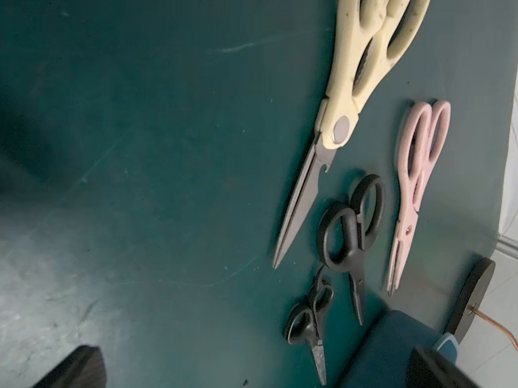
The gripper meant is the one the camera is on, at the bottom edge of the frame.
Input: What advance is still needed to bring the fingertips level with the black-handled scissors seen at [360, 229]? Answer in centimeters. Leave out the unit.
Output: 14.7
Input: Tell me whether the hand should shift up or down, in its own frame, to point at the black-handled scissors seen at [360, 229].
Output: down
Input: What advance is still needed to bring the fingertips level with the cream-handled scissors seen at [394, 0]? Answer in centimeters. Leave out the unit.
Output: 14.5
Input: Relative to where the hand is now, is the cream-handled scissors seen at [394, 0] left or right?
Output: right
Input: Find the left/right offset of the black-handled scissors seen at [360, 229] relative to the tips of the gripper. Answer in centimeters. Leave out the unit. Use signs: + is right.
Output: 7.7
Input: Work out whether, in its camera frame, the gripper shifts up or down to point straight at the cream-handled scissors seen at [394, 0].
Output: up
